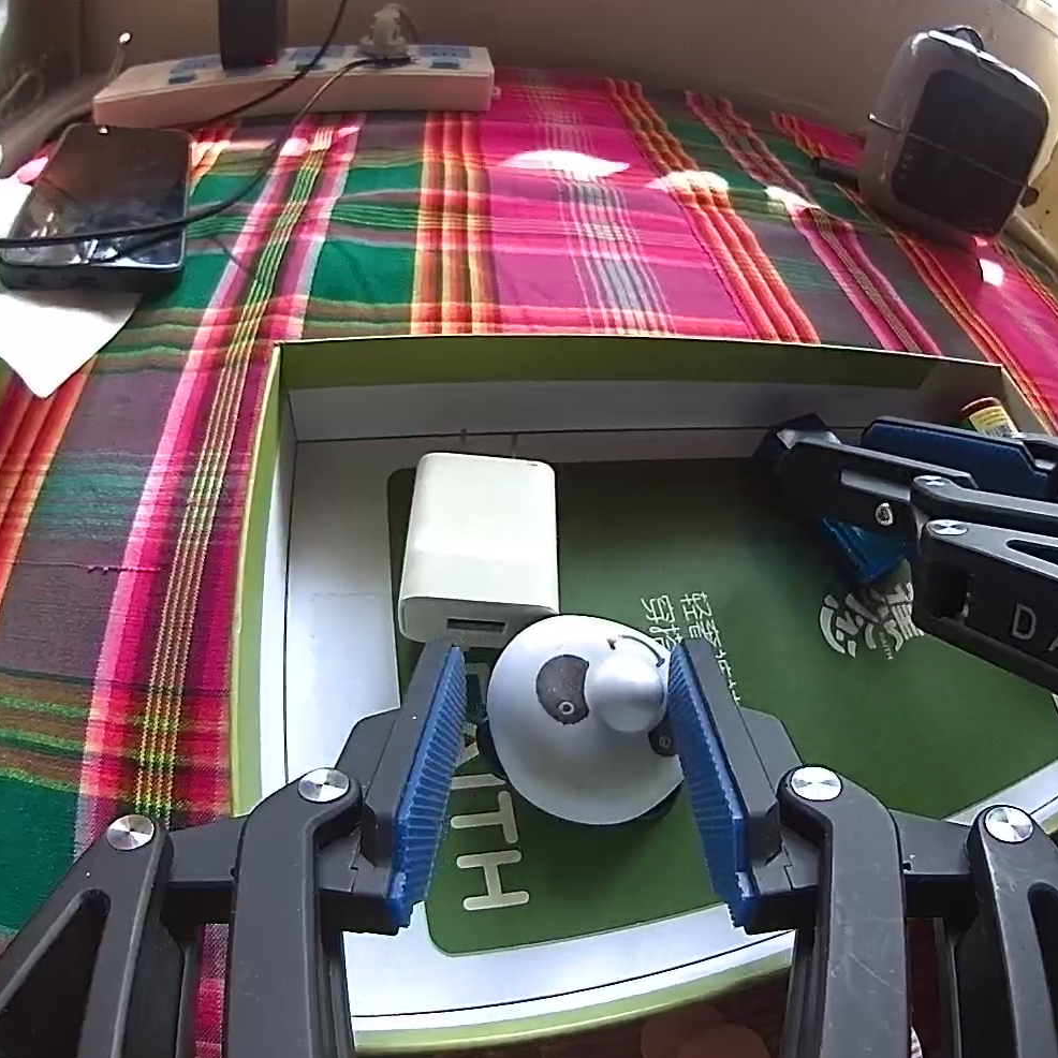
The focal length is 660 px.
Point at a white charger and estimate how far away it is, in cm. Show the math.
Position in the image: (483, 516)
Endpoints: (474, 646), (492, 457)
Size in the image = sqrt((492 - 474)^2 + (646 - 457)^2) = 190 px
Actual size: about 4.3 cm
Depth = focal length * actual size / size in the image = 660 * 4.3 / 190 = 14.9 cm
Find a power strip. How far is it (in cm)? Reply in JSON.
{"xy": [446, 75], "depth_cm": 32.9}
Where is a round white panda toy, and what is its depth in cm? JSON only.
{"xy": [577, 724], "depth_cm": 11.3}
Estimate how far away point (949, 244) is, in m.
0.368
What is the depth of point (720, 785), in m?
0.079
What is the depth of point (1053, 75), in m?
0.418
